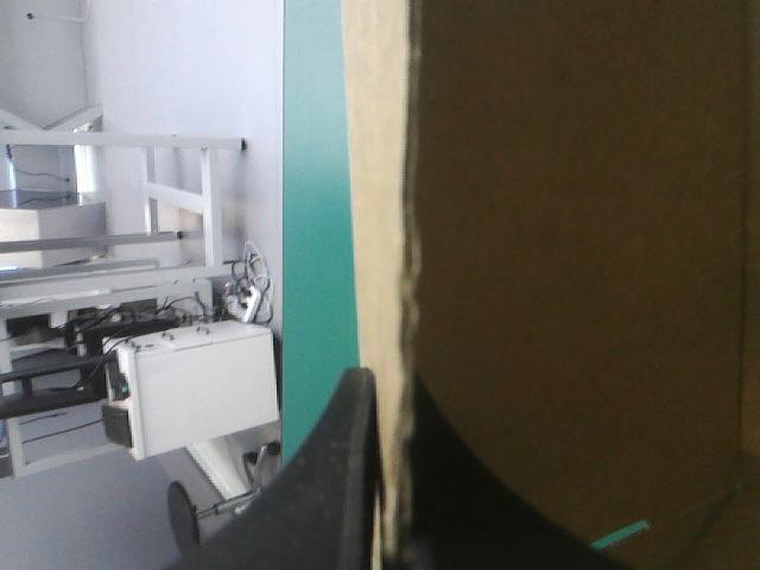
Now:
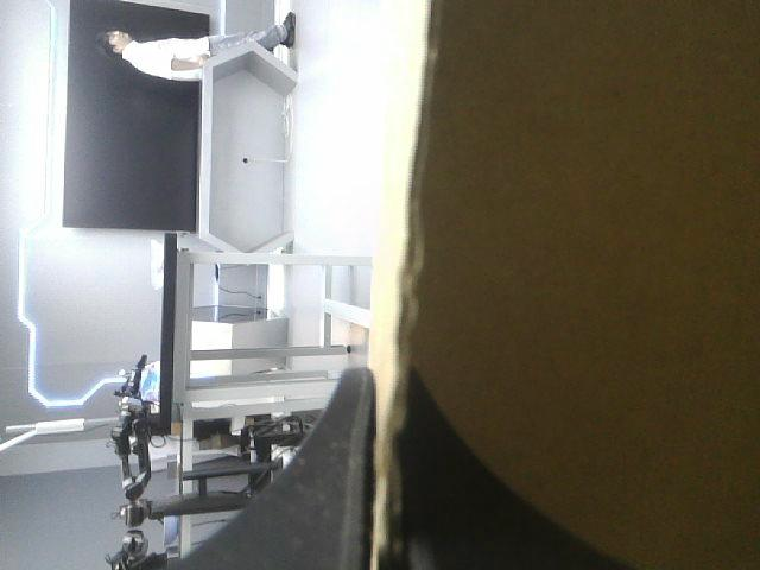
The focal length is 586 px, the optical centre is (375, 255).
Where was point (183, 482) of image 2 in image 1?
[3, 385]
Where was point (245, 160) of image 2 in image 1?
[29, 16]
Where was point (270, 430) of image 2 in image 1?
[98, 322]
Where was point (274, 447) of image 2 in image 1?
[107, 339]
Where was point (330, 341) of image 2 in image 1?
[158, 227]
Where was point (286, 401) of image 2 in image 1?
[114, 293]
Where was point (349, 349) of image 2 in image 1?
[180, 235]
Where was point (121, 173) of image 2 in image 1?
out of view
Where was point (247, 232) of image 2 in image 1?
[42, 104]
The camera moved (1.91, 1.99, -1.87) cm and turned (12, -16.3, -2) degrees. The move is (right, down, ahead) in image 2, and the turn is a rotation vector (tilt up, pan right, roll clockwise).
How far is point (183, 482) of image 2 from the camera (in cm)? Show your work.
Match in image 1: (3, 385)
Lens distortion: small
Without the rotation = (3, 385) rotated by (-12, 16.3, 2) degrees = (185, 487)
Shift in y = 487 - 482 = 5 px, too small to triangulate
Depth ≈ 262.7 cm
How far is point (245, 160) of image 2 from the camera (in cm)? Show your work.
Match in image 1: (29, 16)
Lens distortion: small
Without the rotation = (29, 16) rotated by (-12, 16.3, 2) degrees = (244, 160)
Shift in x = 244 - 245 = -1 px, too small to triangulate
Depth ≈ 518.8 cm
